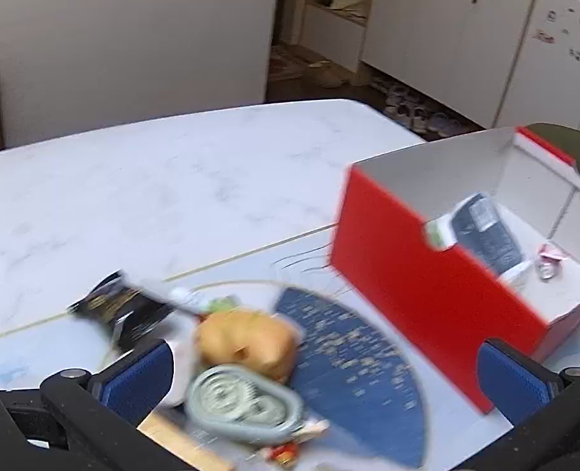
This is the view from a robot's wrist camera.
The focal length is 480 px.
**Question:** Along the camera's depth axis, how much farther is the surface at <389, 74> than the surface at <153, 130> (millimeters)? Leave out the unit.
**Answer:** 1981

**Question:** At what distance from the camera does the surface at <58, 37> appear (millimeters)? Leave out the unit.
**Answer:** 1028

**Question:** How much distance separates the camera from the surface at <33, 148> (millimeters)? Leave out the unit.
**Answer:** 541

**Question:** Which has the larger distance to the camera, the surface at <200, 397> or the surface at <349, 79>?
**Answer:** surface at <349, 79>

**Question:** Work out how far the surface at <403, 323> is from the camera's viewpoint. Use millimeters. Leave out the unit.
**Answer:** 378

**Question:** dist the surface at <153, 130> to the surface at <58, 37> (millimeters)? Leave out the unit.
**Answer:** 683

